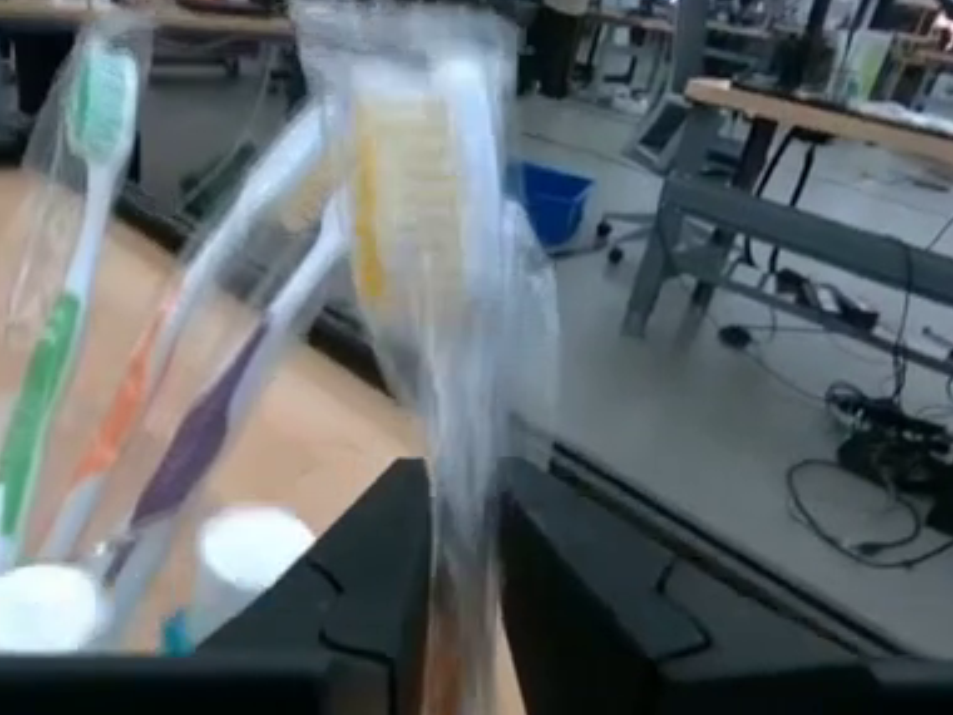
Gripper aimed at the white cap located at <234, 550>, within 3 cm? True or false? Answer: false
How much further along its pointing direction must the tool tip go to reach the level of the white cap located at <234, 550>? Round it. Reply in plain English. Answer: The along-axis distance from the fingertips to the white cap located at <234, 550> works out to 3 cm.
